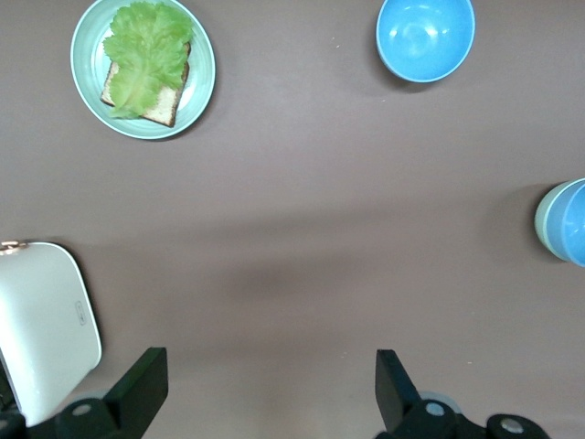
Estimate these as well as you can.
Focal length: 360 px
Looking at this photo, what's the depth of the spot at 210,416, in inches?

25.4

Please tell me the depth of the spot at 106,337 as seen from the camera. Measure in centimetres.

60.8

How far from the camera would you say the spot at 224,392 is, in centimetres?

63.6

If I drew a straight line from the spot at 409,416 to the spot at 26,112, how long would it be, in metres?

0.652

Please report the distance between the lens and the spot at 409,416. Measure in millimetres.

103

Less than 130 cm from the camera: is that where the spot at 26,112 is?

Yep

